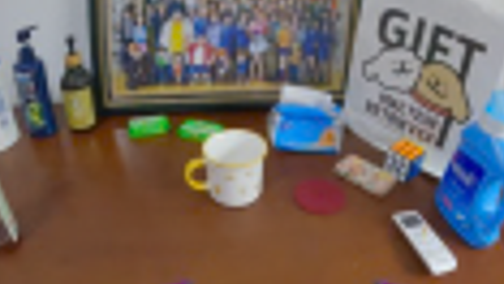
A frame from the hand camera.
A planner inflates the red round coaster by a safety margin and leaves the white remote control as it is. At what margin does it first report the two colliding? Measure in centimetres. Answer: 8 centimeters
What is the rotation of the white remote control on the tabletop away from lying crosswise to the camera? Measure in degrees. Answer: 75°
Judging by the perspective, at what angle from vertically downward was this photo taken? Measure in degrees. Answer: 56°
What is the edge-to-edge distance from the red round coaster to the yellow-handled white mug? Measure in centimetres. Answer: 6 centimeters
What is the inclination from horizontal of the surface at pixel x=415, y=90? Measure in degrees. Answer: 88°
